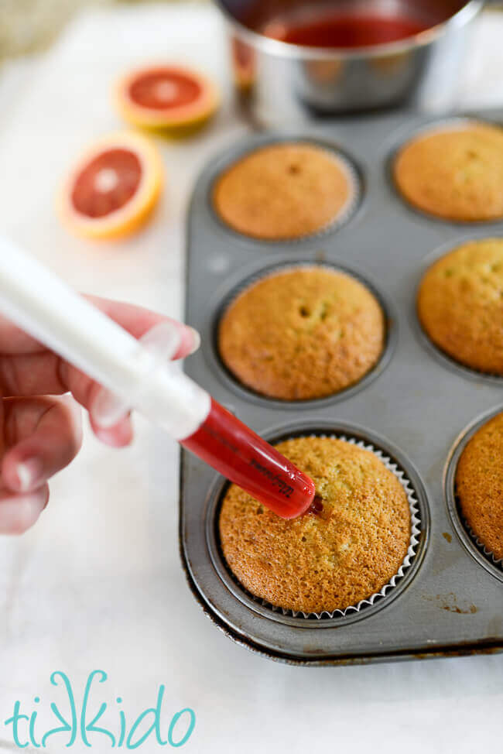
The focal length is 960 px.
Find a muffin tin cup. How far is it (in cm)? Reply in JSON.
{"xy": [338, 611], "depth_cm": 31.6}
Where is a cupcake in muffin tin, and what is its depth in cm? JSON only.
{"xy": [323, 535], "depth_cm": 32.0}
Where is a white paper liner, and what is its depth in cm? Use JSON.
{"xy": [405, 563], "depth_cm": 32.0}
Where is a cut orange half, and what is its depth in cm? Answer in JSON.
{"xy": [112, 186], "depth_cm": 45.6}
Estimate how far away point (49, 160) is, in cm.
51.9
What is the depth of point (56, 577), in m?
0.358
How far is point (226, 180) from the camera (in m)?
0.438
